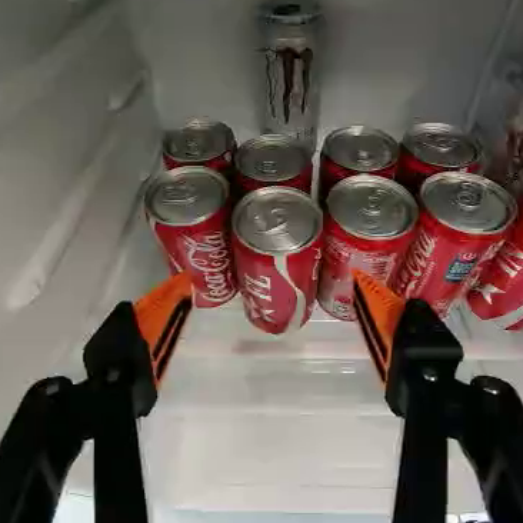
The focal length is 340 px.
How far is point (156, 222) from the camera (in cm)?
20.3
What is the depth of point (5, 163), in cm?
18.9
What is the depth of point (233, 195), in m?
0.24
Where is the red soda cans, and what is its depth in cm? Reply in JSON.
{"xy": [262, 279], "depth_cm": 20.0}
